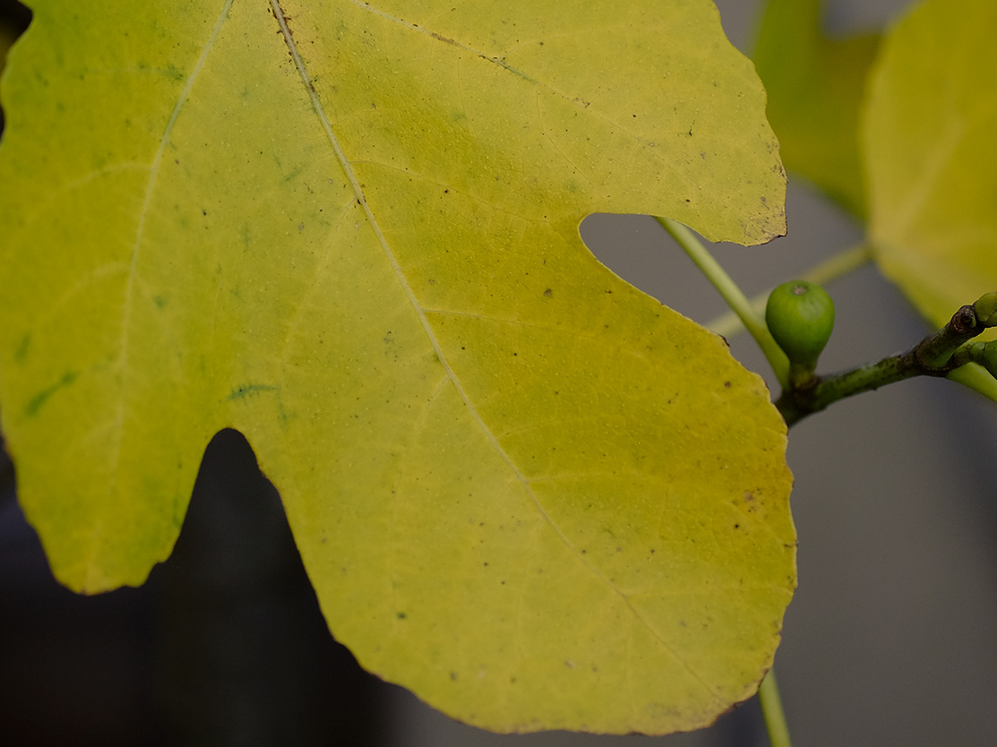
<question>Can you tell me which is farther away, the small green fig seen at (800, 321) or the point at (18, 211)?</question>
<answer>The farther one is the small green fig seen at (800, 321).</answer>
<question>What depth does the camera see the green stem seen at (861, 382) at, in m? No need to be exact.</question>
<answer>I'd say 0.20 metres.</answer>
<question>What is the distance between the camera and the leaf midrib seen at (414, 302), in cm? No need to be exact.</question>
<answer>It's about 19 centimetres away.</answer>
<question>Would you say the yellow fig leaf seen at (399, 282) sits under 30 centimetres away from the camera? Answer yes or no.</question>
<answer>Yes.</answer>
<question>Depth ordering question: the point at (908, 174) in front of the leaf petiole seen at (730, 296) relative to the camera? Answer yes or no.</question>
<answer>No.</answer>
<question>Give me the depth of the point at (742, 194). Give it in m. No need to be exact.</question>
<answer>It's 0.18 metres away.</answer>
